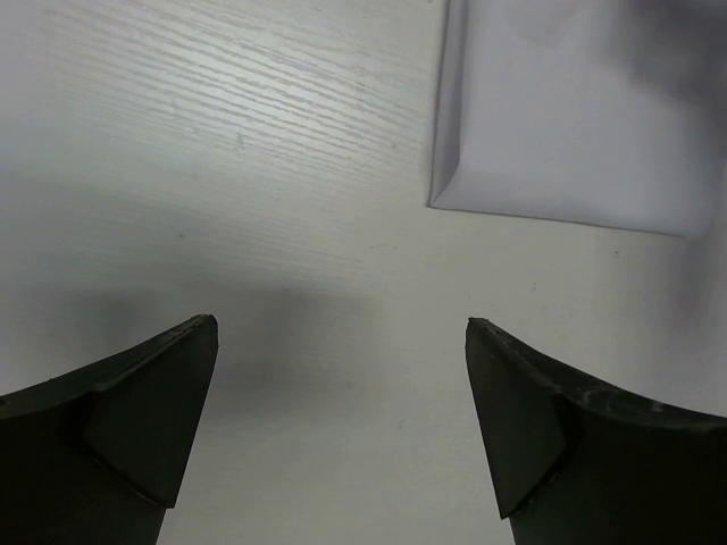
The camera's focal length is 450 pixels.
Prompt: Checking: how far is the spot at pixel [699, 142] from my camera right now (centimeters)? Answer in a sentence.
Response: From where the picture was taken, the spot at pixel [699, 142] is about 30.1 centimetres away.

Prompt: Depth difference? the spot at pixel [342, 413] vs. the spot at pixel [349, 144]. I need it in centimeters. Answer in a sentence.
Response: The camera's distance to the spot at pixel [342, 413] is greater than its distance to the spot at pixel [349, 144] by 3.8 centimetres.

Prompt: Compare the spot at pixel [320, 352] with the spot at pixel [623, 495]: which one is closer to the camera? Answer in a sentence.
Response: Of the spot at pixel [623, 495] and the spot at pixel [320, 352], the one nearer the lens is the spot at pixel [623, 495].

Prompt: Checking: how far is the spot at pixel [231, 237] from my camera right now (centimeters)? Answer in a sentence.
Response: The camera's distance to the spot at pixel [231, 237] comes out to 21.8 centimetres.

Prompt: Distance of the spot at pixel [705, 32] from the lens (centimeters)? Answer in a sentence.
Response: Measured from the camera, the spot at pixel [705, 32] is 27.9 centimetres away.

